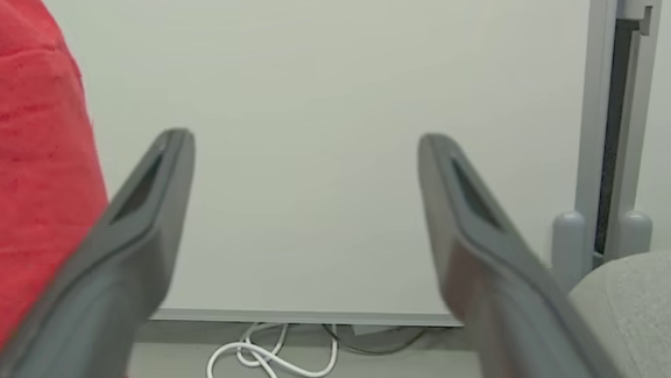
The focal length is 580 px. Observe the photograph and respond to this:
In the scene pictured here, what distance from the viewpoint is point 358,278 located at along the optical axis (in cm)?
83.7

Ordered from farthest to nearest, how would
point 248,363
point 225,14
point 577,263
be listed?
point 248,363, point 577,263, point 225,14

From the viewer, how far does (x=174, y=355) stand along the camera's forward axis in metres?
0.921

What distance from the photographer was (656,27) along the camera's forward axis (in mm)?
648

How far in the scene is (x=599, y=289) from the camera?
47.3cm

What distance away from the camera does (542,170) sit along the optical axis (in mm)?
742

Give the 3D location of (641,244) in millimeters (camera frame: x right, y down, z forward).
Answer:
(396, 71, 767)

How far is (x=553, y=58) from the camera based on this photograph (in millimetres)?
677

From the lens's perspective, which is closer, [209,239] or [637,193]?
[637,193]

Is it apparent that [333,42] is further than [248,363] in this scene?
No

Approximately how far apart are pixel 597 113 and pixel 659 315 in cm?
35.4

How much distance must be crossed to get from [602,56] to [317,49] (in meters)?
0.340

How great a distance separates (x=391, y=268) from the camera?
82.6cm

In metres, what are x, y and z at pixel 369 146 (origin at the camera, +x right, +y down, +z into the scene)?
(0.043, -0.056, 0.746)

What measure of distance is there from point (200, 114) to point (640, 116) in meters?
0.551

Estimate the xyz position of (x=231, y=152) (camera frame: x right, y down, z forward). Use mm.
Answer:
(-143, -50, 767)

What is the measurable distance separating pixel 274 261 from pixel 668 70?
0.564 metres

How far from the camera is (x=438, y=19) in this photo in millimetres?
667

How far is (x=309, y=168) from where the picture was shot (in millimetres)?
768

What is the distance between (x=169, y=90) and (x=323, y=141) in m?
0.214

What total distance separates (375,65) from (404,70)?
36 mm

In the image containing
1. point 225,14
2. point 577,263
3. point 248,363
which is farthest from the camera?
point 248,363

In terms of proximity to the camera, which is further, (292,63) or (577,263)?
(577,263)
